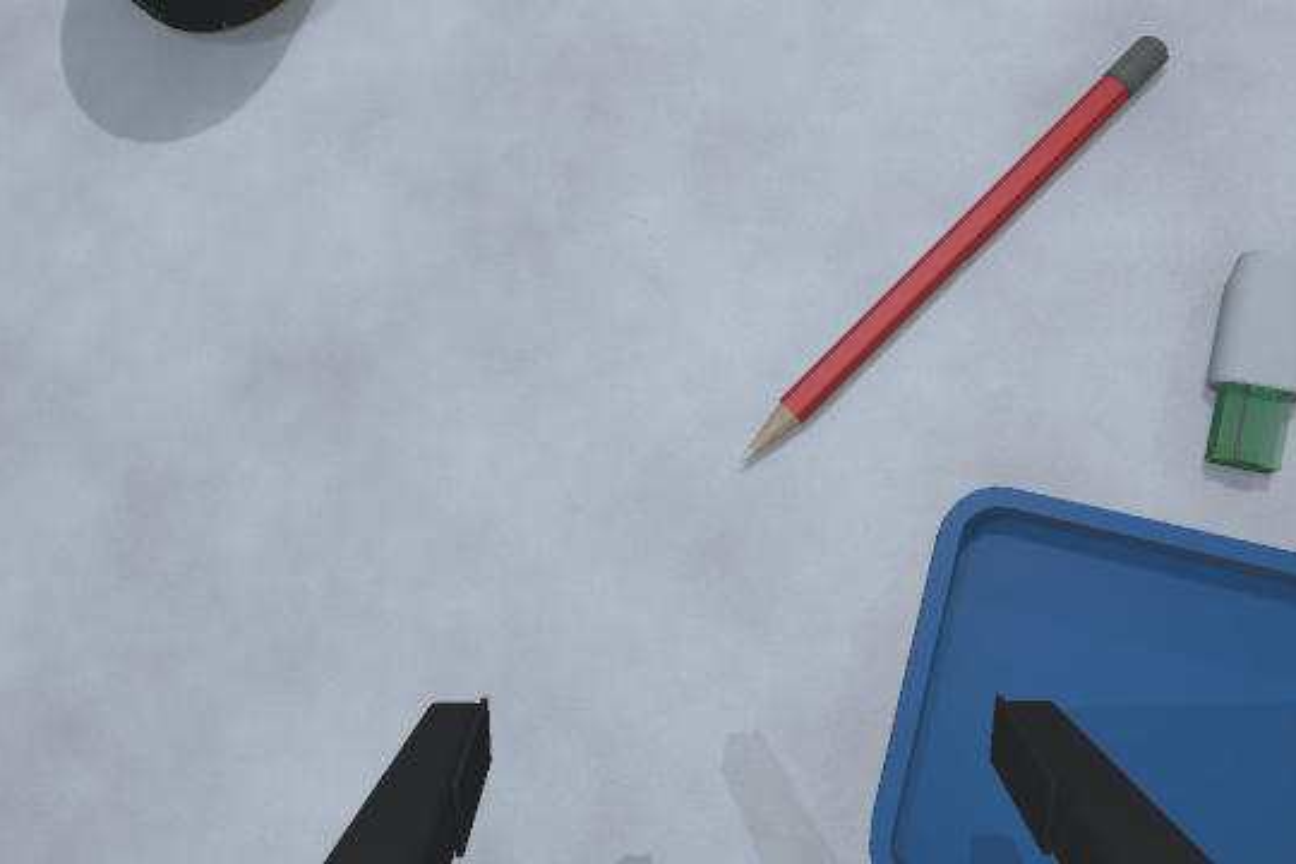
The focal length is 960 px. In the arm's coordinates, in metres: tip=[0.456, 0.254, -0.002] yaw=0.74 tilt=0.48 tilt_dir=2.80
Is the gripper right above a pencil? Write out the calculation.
Pencil: at (963, 241)
Spot straight below the gripper: (807, 671)
Offset right in the picture ≈ 0.036 m
Offset up in the picture ≈ 0.092 m
Picture right, in the arm's axes = (cos(yaw), sin(yaw)) = (cos(0.74), sin(0.74)) = (0.738, 0.674)
Picture up, in the arm's axes = (-sin(yaw), cos(yaw)) = (-0.674, 0.738)
Move = offset right × picture right + offset up × picture up = 0.036 × (0.738, 0.674) + 0.092 × (-0.674, 0.738) = (-0.035, 0.092) m
Target = tip + move = (0.456, 0.254) + (-0.035, 0.092) = (0.421, 0.346) m
Distance to move = √((-0.035)² + 0.092²) = 0.098 m
Lined up (within 0.02 m)? 0.098 ≥ 0.02, so no
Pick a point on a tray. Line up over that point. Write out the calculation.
Tray: at (1167, 685)
Spot straight below the gripper: (807, 671)
Offset right in the picture ≈ 0.070 m
Offset up in the picture ≈ 0.000 m
Picture right, in the arm's axes = (cos(yaw), sin(yaw)) = (cos(0.74), sin(0.74)) = (0.738, 0.674)
Picture up, in the arm's axes = (-sin(yaw), cos(yaw)) = (-0.674, 0.738)
Move = offset right × picture right + offset up × picture up = 0.070 × (0.738, 0.674) + 0.000 × (-0.674, 0.738) = (0.052, 0.047) m
Target = tip + move = (0.456, 0.254) + (0.052, 0.047) = (0.508, 0.301) m
Distance to move = √(0.052² + 0.047²) = 0.070 m
Lined up before the move (within 0.02 m)? 0.070 ≥ 0.02, so no
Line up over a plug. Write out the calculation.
Plug: at (1263, 356)
Spot straight below the gripper: (807, 671)
Offset right in the picture ≈ 0.089 m
Offset up in the picture ≈ 0.062 m
Picture right, in the arm's axes = (cos(yaw), sin(yaw)) = (cos(0.74), sin(0.74)) = (0.738, 0.674)
Picture up, in the arm's axes = (-sin(yaw), cos(yaw)) = (-0.674, 0.738)
Move = offset right × picture right + offset up × picture up = 0.089 × (0.738, 0.674) + 0.062 × (-0.674, 0.738) = (0.024, 0.106) m
Target = tip + move = (0.456, 0.254) + (0.024, 0.106) = (0.480, 0.360) m
Distance to move = √(0.024² + 0.106²) = 0.109 m
Lined up before the move (within 0.02 m)? 0.109 ≥ 0.02, so no
